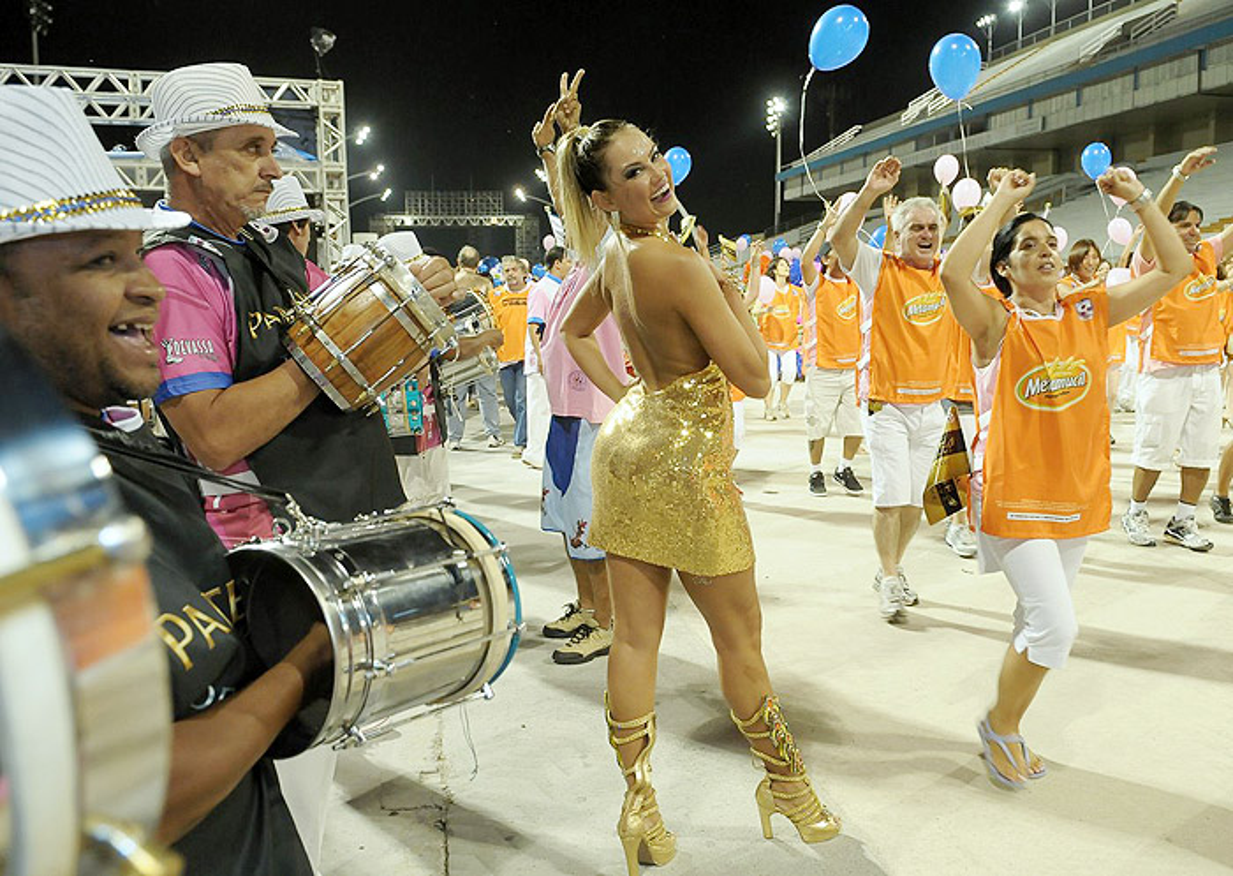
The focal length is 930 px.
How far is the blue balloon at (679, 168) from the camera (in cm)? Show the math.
Edge pixels: (669, 148), (681, 184)
Actual size ≈ 37.2 cm
Apparent size = √((681 − 669)² + (184 − 148)²) = 38 px
Distance from the camera = focal length × actual size ÷ apparent size = 930 × 37.2 ÷ 38 = 910.4 cm
